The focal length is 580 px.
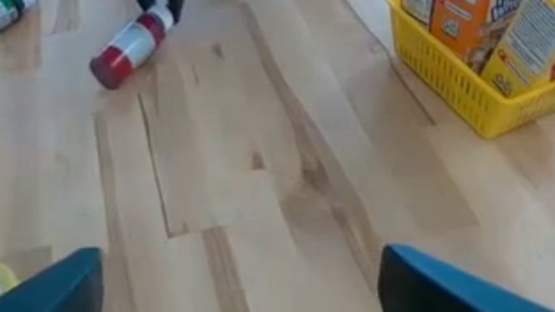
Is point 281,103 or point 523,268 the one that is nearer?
point 523,268

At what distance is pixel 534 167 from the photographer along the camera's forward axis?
46.1 centimetres

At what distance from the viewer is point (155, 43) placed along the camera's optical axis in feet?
1.81

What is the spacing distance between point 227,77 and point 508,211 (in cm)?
25.8

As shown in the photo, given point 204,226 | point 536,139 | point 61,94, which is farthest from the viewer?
point 61,94

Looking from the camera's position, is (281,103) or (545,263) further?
(281,103)

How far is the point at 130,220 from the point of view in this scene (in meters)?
0.43

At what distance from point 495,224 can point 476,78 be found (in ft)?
0.35

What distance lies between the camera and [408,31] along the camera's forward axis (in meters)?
0.51

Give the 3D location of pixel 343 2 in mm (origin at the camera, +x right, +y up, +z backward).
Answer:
(64, 155, -605)

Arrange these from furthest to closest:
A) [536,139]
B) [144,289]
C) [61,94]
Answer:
[61,94] > [536,139] > [144,289]

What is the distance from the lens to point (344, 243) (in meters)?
0.42

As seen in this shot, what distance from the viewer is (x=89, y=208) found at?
44.0 centimetres

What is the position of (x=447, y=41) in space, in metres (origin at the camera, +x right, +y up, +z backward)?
(0.130, 0.088, -0.472)

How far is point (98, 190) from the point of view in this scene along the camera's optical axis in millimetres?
451

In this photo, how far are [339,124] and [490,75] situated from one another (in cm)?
11.8

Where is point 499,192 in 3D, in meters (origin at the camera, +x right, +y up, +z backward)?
(0.160, -0.027, -0.446)

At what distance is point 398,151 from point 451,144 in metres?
0.04

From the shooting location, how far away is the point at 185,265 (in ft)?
1.33

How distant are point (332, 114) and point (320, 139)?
0.03 meters

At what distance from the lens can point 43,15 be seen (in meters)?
0.61

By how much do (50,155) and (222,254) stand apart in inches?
7.17

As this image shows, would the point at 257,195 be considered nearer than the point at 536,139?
Yes
